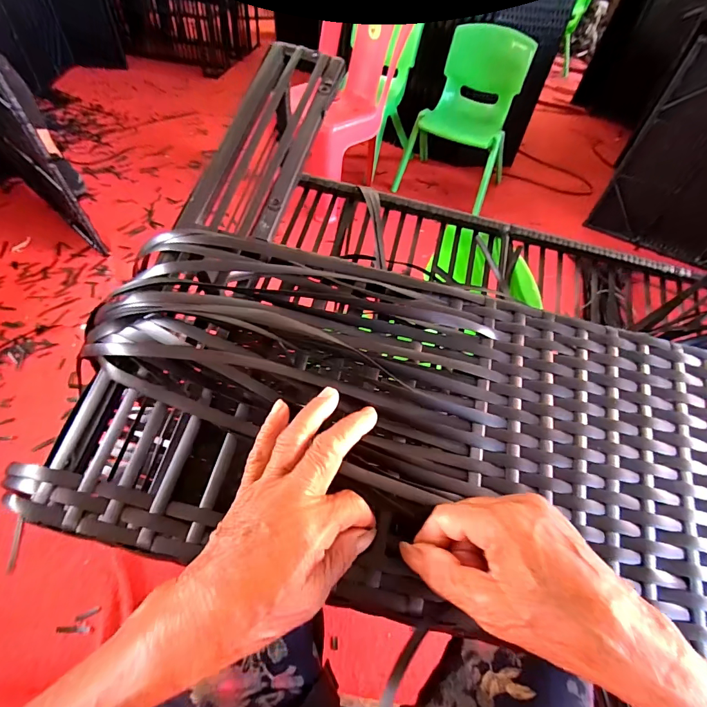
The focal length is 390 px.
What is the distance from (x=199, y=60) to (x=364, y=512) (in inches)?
110.60

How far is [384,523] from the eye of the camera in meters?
0.252

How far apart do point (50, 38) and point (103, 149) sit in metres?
0.883

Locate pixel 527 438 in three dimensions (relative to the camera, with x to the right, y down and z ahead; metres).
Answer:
(0.125, 0.061, 0.283)

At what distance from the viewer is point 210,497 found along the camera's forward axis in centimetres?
24.9

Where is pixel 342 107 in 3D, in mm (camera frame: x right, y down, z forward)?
(-38, -868, 1390)

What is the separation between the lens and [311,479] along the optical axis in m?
0.222

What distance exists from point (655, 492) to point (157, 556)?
0.335 m

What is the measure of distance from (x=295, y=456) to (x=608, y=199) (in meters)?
1.702

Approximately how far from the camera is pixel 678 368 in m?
0.319

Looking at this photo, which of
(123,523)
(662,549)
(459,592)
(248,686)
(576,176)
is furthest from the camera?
(576,176)

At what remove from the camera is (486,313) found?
320 millimetres

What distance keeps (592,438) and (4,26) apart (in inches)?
100.57

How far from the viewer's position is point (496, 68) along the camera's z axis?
1.388m

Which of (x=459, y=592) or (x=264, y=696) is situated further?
(x=264, y=696)

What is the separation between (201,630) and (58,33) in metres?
2.850

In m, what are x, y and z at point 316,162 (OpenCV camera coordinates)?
(-0.116, -0.599, 1.235)

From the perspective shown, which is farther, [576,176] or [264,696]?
[576,176]

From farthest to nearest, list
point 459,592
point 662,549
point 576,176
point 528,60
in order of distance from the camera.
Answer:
point 576,176
point 528,60
point 662,549
point 459,592

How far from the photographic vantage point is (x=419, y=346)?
304 mm

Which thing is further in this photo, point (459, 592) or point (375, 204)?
point (375, 204)

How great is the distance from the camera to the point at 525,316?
324mm

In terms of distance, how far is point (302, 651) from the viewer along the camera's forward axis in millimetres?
395
